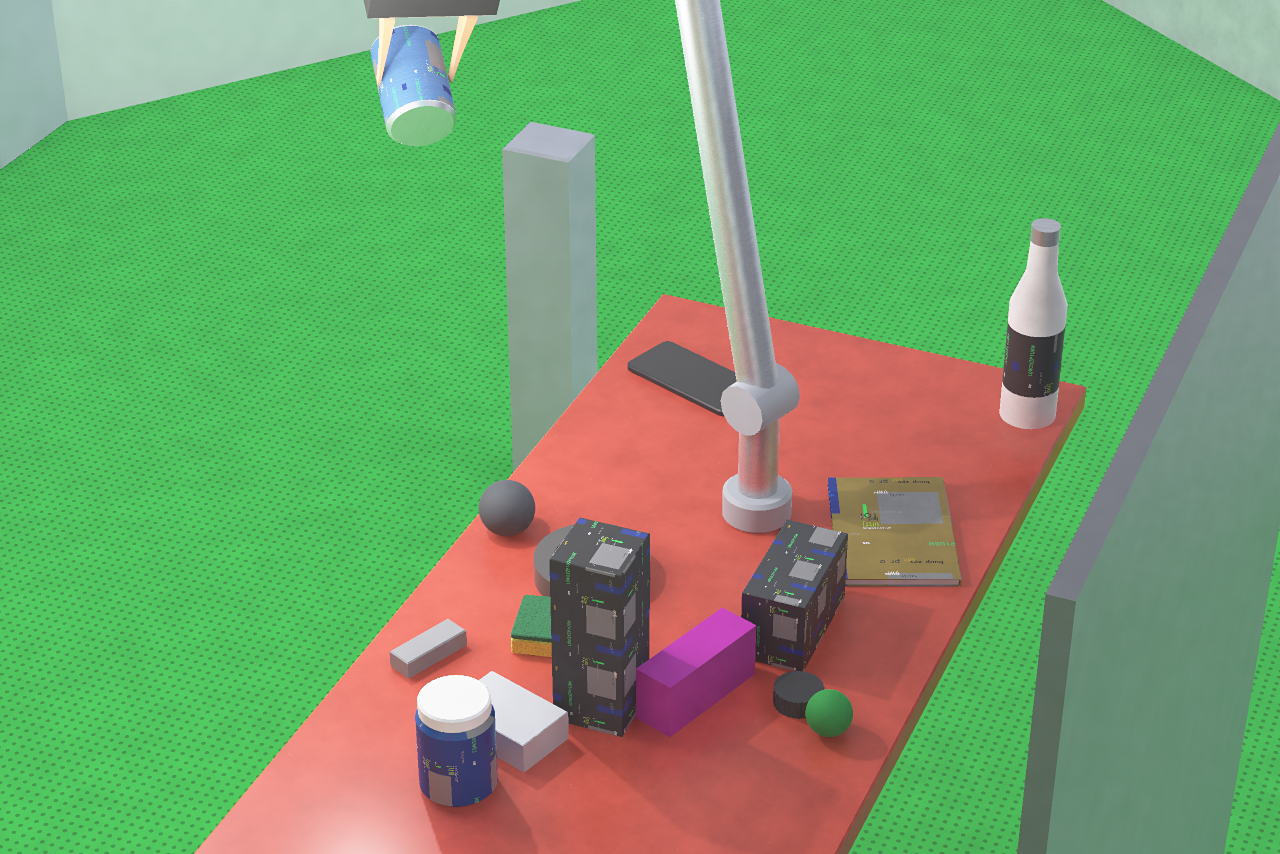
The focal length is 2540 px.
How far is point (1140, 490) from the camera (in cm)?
177.2
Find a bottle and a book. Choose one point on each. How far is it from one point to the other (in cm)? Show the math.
Bottle: at (1035, 335), depth ≈ 264.8 cm
Book: at (895, 531), depth ≈ 254.2 cm
Gap in the image plane ≈ 25.4 cm
Depth gap = 264.8 − 254.2 = 10.6 cm
Distance = √(gap in the image plane² + depth gap²) = √(25.4² + 10.6²) = 27.5 cm
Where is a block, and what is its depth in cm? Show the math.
Pixel: (695, 671)
Edges: (636, 715), (755, 627)
Size in pixels = √((755 − 636)² + (715 − 627)²) = 148 px
True size ≈ 13.7 cm
Distance = focal length × true size / size in pixels = 2540 × 13.7 / 148 = 235.1 cm
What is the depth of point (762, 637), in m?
2.37
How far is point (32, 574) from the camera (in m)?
3.94
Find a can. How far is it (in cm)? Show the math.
Pixel: (415, 87)
Edges: (399, 26), (426, 144)
Size in pixels = √((426 − 399)² + (144 − 26)²) = 121 px
True size ≈ 12.6 cm
Distance = focal length × true size / size in pixels = 2540 × 12.6 / 121 = 264.5 cm
